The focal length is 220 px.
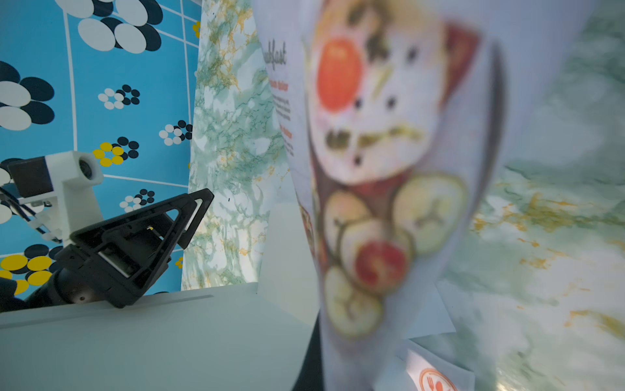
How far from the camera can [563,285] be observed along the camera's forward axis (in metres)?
0.125

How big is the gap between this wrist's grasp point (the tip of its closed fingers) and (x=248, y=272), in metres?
0.275

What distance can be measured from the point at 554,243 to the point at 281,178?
0.818 feet

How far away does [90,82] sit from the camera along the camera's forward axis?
0.418 meters

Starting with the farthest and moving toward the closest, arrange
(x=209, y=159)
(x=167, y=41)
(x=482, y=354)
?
(x=167, y=41), (x=209, y=159), (x=482, y=354)

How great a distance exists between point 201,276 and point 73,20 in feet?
1.600

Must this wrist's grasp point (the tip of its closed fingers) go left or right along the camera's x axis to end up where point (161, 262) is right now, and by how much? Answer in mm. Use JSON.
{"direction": "left", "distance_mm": 149}

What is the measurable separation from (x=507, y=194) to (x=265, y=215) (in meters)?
0.261

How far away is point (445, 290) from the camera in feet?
0.537

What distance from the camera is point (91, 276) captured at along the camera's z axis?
6.80 inches

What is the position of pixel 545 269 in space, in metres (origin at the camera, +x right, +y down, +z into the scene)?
(0.131, 0.043, 0.130)

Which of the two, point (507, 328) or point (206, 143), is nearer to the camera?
point (507, 328)

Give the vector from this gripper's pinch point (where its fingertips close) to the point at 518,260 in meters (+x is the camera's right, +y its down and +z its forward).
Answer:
(0.121, -0.010, 0.042)

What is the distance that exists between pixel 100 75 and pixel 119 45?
0.218 ft

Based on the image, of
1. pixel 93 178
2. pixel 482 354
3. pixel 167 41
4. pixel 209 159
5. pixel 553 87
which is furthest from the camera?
pixel 167 41

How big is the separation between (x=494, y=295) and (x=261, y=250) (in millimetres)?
264

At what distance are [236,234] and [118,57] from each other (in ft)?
1.386

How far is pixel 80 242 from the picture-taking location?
0.169 m

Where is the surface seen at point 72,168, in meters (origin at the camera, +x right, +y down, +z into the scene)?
(-0.239, -0.020, 0.207)

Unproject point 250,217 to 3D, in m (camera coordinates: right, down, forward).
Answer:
(-0.112, 0.036, 0.329)

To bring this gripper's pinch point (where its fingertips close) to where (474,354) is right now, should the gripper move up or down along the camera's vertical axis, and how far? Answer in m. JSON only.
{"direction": "down", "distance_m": 0.056}

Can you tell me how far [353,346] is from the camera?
2.62 inches

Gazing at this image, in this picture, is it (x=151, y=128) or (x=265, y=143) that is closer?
(x=265, y=143)

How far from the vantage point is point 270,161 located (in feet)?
0.973

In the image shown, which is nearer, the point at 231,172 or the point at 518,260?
the point at 518,260

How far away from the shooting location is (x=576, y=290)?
0.122 metres

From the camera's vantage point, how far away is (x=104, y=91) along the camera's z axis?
1.424ft
